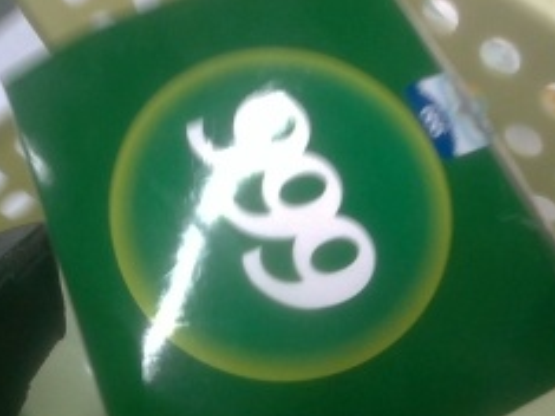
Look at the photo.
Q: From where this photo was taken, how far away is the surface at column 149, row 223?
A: 80 mm.
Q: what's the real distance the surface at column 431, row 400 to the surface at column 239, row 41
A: 65 mm.
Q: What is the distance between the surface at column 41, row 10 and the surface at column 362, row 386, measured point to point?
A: 98 mm.
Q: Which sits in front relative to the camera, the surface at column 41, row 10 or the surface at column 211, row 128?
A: The surface at column 211, row 128.
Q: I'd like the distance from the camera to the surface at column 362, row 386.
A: 74 mm.
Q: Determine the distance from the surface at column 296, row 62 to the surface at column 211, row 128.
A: 19 mm.
